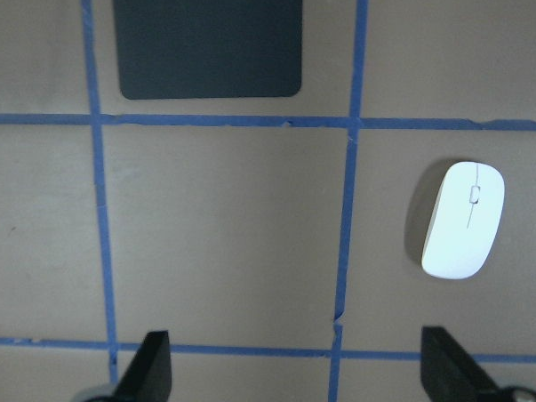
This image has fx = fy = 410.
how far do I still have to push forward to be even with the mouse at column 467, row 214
0.213 meters.
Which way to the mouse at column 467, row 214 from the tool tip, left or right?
Easy: right.
